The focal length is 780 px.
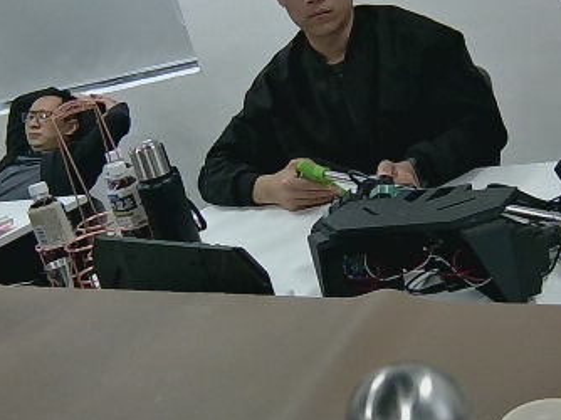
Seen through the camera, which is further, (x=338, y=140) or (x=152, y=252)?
(x=338, y=140)

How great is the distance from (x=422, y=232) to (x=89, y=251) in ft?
2.007

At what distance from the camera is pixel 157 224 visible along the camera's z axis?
51.38 inches

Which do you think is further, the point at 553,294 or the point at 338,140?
the point at 338,140

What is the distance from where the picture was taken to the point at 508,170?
4.626 ft

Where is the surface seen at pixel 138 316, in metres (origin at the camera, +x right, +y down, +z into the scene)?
(-0.171, 0.129, 0.955)

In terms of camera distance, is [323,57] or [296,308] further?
[323,57]

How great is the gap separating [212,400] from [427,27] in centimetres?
113.0

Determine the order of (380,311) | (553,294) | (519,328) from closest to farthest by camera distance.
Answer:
(519,328), (380,311), (553,294)

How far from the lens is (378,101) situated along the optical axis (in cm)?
162.8

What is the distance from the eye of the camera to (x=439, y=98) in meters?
1.566

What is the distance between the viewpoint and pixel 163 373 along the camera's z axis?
2.577ft

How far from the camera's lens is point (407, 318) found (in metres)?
0.740

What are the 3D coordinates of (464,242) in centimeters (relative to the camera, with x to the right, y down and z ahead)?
(21.3, 3.8, 88.7)

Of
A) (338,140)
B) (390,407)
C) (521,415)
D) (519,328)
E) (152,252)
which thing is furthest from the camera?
(338,140)

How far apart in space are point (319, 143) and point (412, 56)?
281 millimetres

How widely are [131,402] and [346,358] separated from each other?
212 millimetres

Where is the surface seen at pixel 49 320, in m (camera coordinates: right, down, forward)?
(-0.299, 0.143, 1.037)

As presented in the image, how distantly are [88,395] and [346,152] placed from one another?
1.003 metres

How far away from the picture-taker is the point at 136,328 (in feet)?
3.024

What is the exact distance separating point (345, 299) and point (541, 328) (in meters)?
0.231

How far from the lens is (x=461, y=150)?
1470mm

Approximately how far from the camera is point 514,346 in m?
0.632
